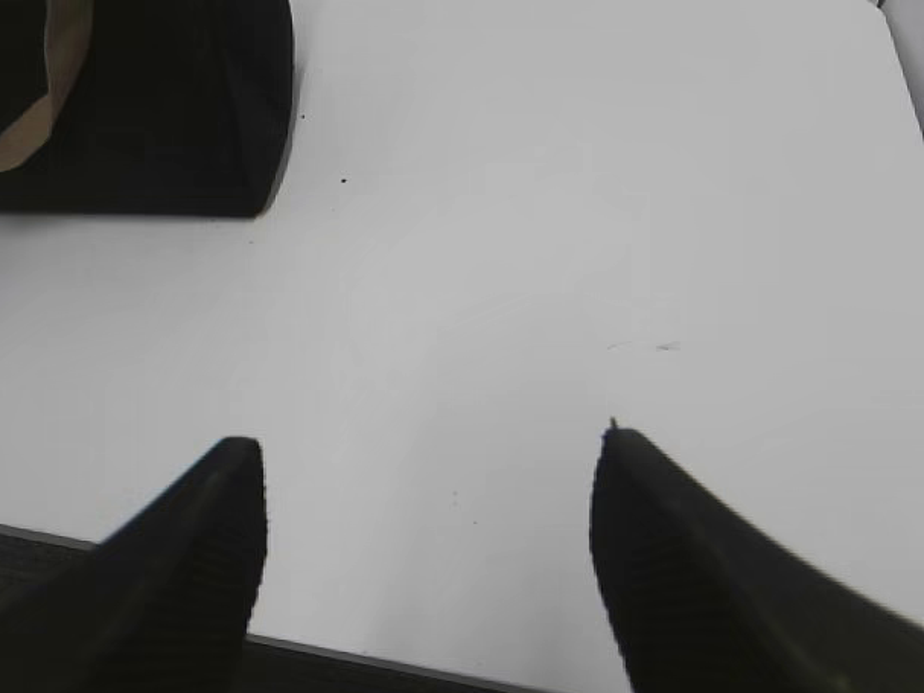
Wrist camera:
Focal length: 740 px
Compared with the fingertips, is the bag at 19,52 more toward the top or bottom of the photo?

Top

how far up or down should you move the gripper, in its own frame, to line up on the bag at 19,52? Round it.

5 cm up

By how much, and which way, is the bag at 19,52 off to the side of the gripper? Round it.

19 cm left

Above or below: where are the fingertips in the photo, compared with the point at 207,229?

Below

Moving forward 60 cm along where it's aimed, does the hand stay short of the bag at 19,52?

No

